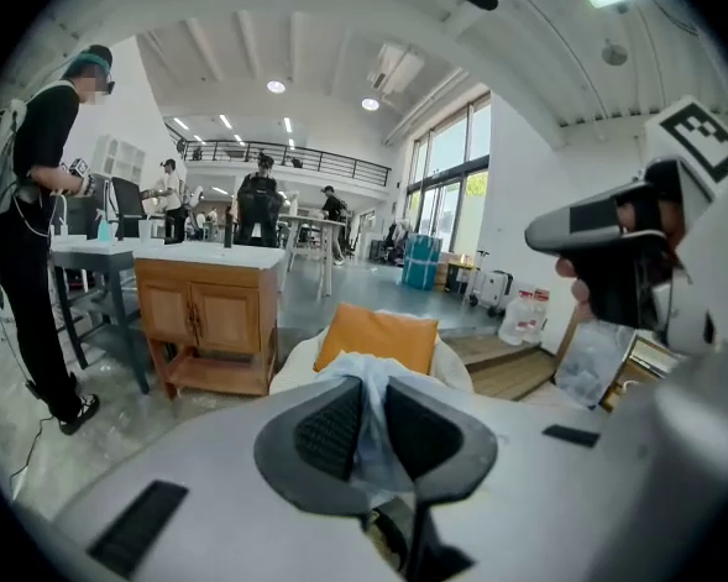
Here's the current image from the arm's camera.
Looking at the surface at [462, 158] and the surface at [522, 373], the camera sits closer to the surface at [522, 373].
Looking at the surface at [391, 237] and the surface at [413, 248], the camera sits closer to the surface at [413, 248].
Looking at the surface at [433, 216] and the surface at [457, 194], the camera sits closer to the surface at [457, 194].
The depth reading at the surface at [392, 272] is 4.5 m.
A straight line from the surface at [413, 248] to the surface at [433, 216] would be 2.3 m long.
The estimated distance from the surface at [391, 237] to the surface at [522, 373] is 5.2 m.
